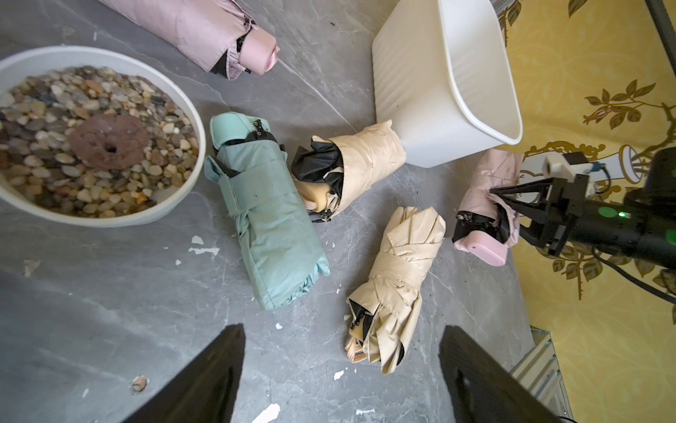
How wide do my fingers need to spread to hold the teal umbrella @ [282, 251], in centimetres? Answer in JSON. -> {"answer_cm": 5.9}
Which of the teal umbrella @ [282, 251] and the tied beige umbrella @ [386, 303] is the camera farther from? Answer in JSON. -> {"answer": "tied beige umbrella"}
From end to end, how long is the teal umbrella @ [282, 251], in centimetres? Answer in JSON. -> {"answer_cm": 15.8}
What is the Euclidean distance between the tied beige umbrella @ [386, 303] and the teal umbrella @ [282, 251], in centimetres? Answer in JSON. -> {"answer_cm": 12.5}
